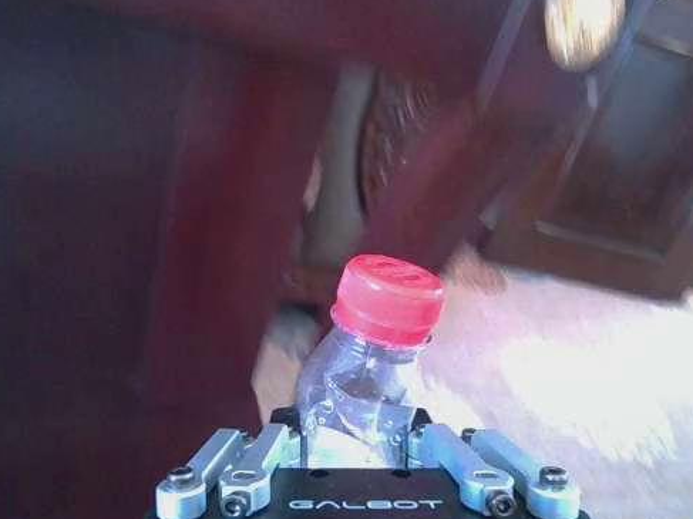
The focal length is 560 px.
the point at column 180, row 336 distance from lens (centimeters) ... 78.0
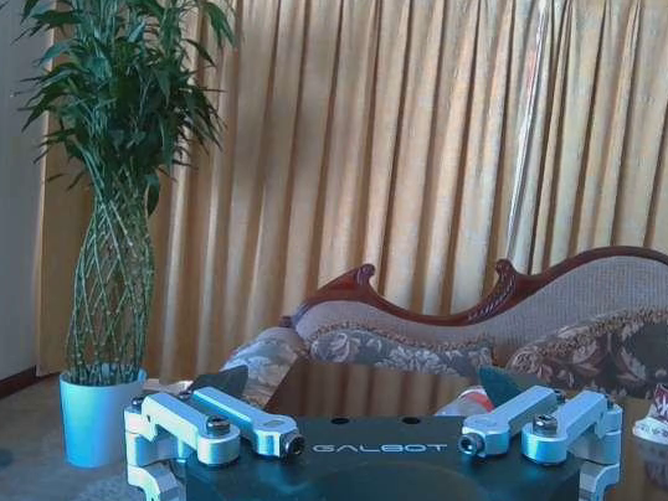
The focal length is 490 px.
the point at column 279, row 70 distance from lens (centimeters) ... 257.1
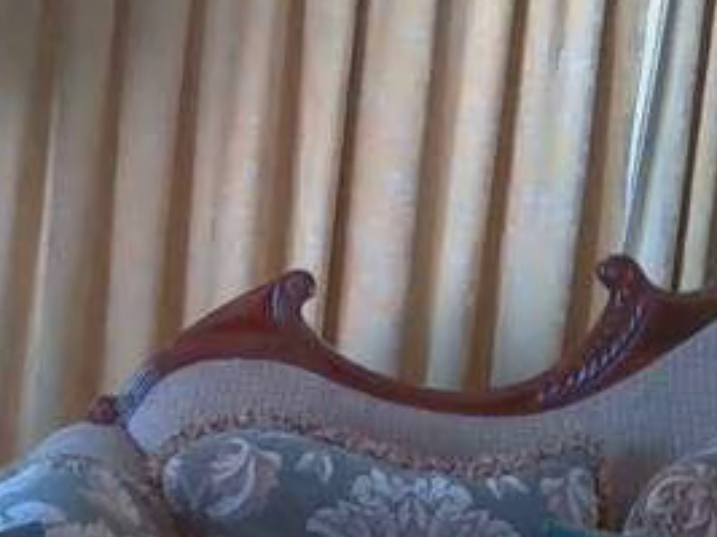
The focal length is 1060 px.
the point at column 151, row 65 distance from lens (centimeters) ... 235.7
